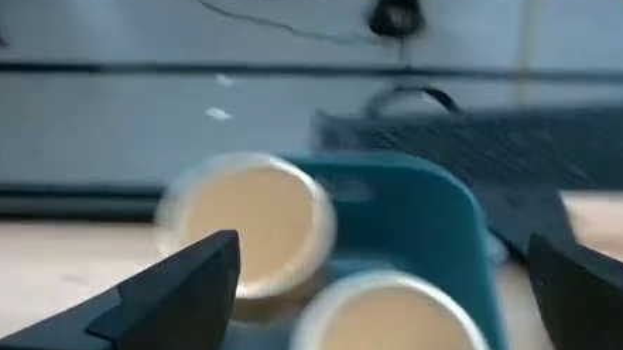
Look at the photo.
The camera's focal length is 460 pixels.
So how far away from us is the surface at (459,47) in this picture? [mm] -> Roughly 1707 millimeters.
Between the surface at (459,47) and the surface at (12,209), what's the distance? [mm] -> They're about 1681 millimeters apart.
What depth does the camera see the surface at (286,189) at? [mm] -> 170 millimeters, roughly.
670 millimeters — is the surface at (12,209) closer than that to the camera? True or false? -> true
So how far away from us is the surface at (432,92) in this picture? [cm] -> I'd say 116.4 centimeters.
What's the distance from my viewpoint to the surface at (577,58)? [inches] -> The depth is 64.5 inches.
